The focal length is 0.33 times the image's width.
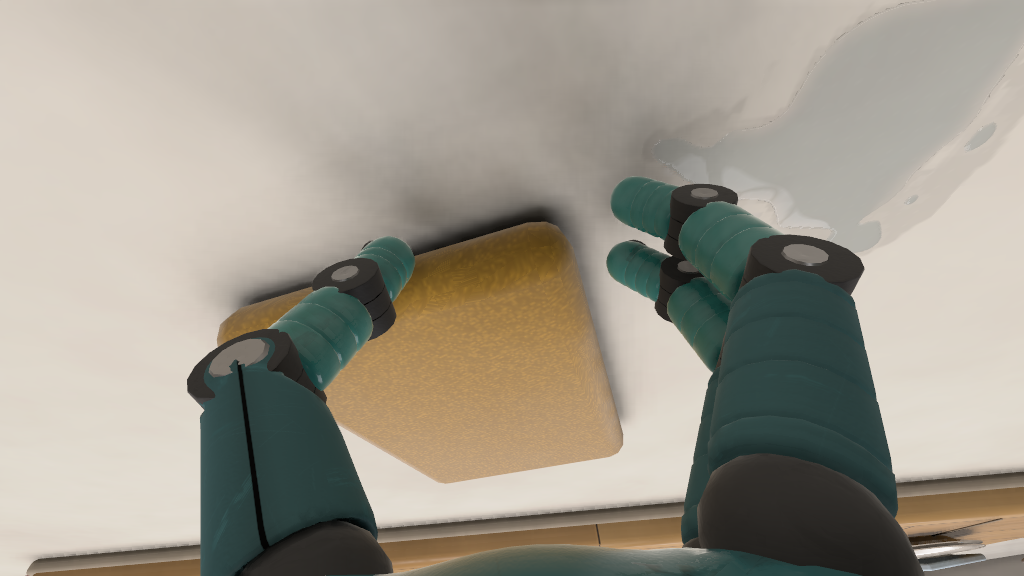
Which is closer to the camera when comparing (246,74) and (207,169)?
(246,74)

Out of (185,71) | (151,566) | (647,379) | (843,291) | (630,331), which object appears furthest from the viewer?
(151,566)

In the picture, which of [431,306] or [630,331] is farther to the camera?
[630,331]

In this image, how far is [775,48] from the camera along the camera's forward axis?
4.44 inches

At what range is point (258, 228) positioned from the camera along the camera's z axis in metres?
0.150

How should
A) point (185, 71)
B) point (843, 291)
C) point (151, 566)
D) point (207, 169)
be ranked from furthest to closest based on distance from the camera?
1. point (151, 566)
2. point (207, 169)
3. point (185, 71)
4. point (843, 291)

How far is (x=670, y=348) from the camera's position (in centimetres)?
23.5

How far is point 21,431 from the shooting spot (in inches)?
10.47

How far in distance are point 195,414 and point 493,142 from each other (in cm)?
29.2

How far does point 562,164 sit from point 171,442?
0.371m

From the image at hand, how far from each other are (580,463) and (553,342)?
27.9 cm

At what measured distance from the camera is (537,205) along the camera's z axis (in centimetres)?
15.0

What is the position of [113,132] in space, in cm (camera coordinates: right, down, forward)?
(-12.9, -5.0, 12.0)

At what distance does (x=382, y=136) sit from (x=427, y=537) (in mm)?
595

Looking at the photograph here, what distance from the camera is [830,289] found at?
62mm

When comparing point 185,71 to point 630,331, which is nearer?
point 185,71

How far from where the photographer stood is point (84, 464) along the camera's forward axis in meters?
0.316

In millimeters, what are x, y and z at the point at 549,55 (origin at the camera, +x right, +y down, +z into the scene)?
(11, -70, 111)

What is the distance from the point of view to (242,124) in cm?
12.0

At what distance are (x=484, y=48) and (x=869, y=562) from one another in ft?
0.418

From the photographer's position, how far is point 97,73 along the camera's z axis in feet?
0.352

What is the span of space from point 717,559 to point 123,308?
254 mm

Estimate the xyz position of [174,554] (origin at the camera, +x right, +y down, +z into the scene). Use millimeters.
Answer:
(-509, 402, 557)
